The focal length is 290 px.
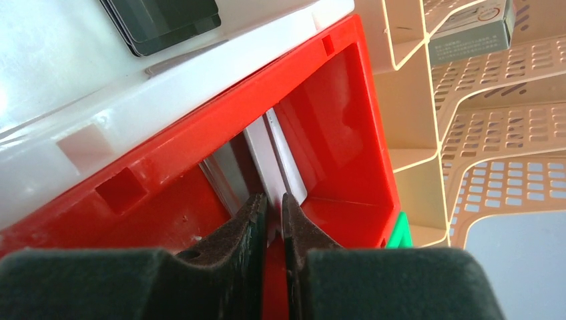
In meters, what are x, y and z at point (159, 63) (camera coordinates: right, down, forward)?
(-0.058, -0.046, 0.134)

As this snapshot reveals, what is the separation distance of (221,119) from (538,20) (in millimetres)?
430

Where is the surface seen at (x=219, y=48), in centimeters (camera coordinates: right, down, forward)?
(-1.7, -2.9, 7.4)

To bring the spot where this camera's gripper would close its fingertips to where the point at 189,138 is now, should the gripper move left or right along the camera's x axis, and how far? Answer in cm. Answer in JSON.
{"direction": "left", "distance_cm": 1.7}

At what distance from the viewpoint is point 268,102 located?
0.281 ft

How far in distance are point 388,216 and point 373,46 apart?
0.312 feet

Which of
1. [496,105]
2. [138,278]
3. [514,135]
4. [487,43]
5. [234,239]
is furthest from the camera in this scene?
[496,105]

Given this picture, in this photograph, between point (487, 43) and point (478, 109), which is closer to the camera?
point (487, 43)

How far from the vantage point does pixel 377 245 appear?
157mm

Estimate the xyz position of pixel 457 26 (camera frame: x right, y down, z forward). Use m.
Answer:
(0.170, -0.133, 0.281)

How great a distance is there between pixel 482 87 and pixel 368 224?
213 mm

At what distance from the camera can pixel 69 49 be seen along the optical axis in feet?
0.366

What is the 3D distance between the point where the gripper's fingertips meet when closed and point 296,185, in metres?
0.052

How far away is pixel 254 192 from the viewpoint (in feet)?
0.569

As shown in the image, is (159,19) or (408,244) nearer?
(159,19)

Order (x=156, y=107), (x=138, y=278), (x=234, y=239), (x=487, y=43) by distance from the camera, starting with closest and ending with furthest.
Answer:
(x=138, y=278) → (x=156, y=107) → (x=234, y=239) → (x=487, y=43)

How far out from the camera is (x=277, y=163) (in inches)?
7.22

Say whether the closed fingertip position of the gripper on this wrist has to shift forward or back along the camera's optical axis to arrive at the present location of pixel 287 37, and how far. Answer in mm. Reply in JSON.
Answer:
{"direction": "back", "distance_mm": 55}

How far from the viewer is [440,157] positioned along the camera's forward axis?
21.6 centimetres

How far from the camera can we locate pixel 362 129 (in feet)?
0.505

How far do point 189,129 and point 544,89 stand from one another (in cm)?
46.1

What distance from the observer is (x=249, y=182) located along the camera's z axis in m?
0.170

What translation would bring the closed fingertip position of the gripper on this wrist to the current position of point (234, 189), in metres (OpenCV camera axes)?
(-0.023, -0.003, 0.015)

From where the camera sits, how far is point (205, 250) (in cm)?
7.5

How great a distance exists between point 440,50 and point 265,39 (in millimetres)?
282

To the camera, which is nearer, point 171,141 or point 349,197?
point 171,141

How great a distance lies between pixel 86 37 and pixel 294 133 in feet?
0.375
